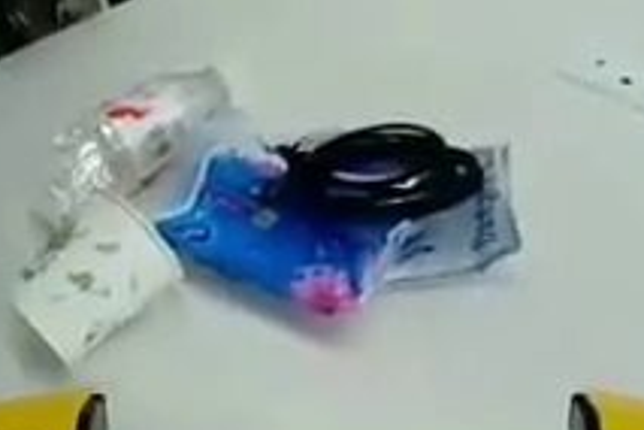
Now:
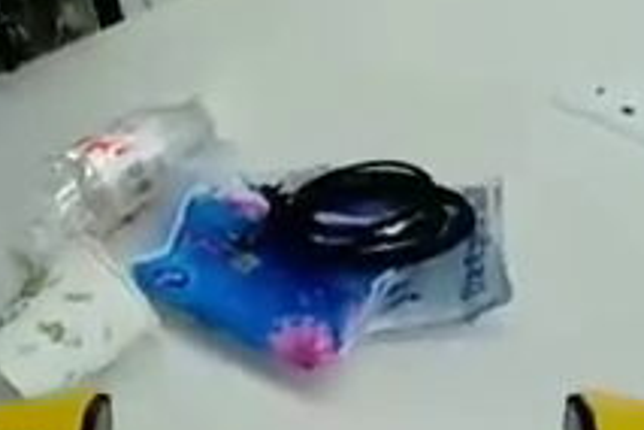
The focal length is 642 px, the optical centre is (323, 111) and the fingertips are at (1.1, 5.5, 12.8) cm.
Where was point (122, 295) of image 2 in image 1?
[148, 246]
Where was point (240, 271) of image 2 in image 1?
[260, 226]
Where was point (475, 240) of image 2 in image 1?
[484, 196]
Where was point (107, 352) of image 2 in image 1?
[133, 303]
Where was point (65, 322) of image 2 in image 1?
[93, 272]
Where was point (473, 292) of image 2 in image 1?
[484, 242]
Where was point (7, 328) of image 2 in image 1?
[36, 279]
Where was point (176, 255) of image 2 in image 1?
[198, 212]
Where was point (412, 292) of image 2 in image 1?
[427, 243]
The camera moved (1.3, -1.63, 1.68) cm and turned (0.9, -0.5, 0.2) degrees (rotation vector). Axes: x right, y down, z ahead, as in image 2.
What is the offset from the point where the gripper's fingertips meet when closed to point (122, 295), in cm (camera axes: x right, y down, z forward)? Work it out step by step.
Match in image 1: (148, 246)
Lens distortion: too large to triangulate
Estimated depth ≈ 30.0 cm
Right of the camera ≈ -10.1 cm
Down from the camera ≈ 9.2 cm
Offset = (right, down, depth) − fingertips = (-10.1, 9.2, 30.0) − (1.1, 5.5, 12.8) = (-11.2, 3.7, 17.2) cm
Would the fingertips close on that exact spot? no
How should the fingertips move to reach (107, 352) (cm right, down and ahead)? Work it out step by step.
Match in image 1: (133, 303)
Lens distortion: too large to triangulate
Estimated depth ≈ 29.4 cm
Right of the camera ≈ -10.9 cm
Down from the camera ≈ 12.2 cm
Offset = (right, down, depth) − fingertips = (-10.9, 12.2, 29.4) − (1.1, 5.5, 12.8) = (-12.0, 6.7, 16.6) cm
Would the fingertips close on that exact spot? no
